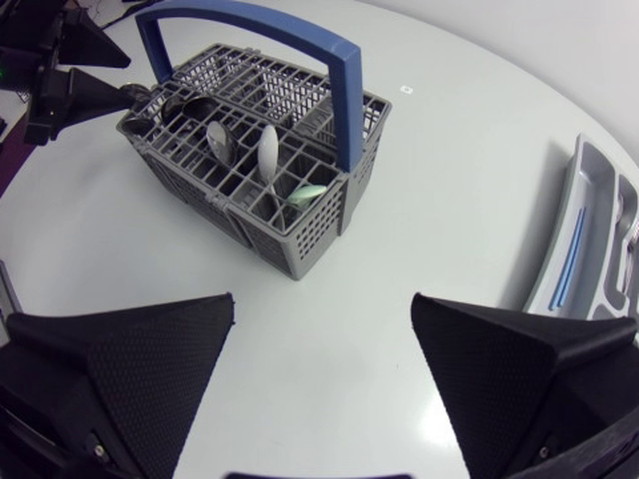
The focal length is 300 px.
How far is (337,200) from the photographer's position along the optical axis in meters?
0.23

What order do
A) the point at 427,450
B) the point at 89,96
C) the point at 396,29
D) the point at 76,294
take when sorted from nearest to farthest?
the point at 89,96, the point at 427,450, the point at 76,294, the point at 396,29

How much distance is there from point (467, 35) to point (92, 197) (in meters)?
0.75

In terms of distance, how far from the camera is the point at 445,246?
0.31 metres

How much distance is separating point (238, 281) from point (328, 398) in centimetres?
14.4

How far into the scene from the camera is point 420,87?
0.41 metres

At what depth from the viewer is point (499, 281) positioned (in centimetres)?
29.0

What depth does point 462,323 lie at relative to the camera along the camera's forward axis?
73 mm

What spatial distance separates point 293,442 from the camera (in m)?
0.24

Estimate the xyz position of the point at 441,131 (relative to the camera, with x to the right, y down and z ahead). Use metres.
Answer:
(0.166, -0.146, 0.369)

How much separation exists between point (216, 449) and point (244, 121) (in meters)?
0.30

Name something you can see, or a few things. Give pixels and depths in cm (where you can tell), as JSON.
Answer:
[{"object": "organizer", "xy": [617, 253]}, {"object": "basket", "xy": [298, 233], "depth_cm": 20.4}]

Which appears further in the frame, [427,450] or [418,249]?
[418,249]

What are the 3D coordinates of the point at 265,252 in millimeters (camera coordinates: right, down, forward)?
(-48, 11, 268)

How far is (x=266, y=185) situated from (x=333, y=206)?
5.7 centimetres

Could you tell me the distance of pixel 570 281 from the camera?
0.28m

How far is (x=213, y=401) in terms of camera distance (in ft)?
0.82

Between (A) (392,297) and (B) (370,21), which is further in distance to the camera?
(B) (370,21)
